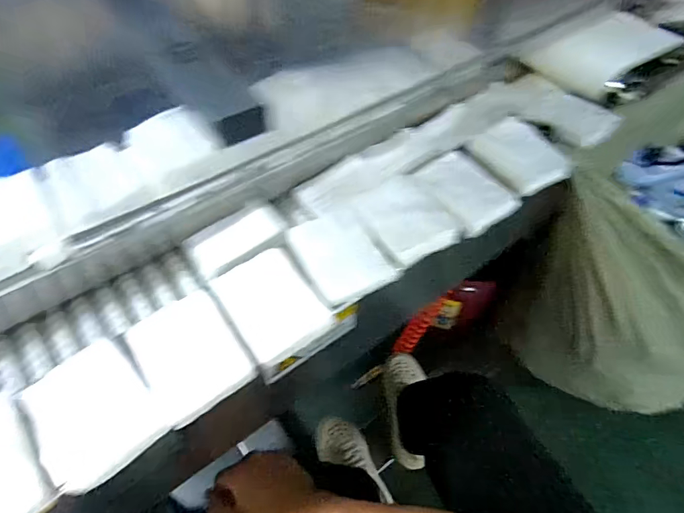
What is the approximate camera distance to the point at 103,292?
1.622ft

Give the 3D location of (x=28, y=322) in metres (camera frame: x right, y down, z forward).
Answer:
(-0.336, 0.071, 0.467)

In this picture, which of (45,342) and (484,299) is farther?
(484,299)

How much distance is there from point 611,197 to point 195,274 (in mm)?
560

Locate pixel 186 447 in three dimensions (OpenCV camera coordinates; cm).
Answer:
(-32.5, 39.9, 91.1)

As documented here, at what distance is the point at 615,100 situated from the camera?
62.1cm

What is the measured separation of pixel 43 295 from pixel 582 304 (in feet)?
2.586

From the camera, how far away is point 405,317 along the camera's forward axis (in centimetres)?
123.9

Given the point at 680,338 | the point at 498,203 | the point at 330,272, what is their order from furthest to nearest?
the point at 680,338 > the point at 498,203 > the point at 330,272

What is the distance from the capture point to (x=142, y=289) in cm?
49.6

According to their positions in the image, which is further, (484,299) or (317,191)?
(484,299)

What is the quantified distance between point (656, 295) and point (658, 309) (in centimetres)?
3.3

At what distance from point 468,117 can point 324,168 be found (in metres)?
0.223

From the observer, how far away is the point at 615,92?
0.617 metres

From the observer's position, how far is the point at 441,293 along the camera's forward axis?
47.82 inches

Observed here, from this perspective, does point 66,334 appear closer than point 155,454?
Yes

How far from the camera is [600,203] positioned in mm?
610

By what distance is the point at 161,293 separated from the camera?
49.4cm

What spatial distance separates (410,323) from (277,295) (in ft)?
2.897

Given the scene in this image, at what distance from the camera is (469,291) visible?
1.193 meters

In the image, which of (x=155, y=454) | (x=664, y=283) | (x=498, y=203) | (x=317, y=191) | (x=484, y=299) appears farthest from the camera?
(x=484, y=299)

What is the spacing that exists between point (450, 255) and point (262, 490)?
33.07 inches

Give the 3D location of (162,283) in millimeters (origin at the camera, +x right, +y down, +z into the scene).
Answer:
(-206, 30, 500)
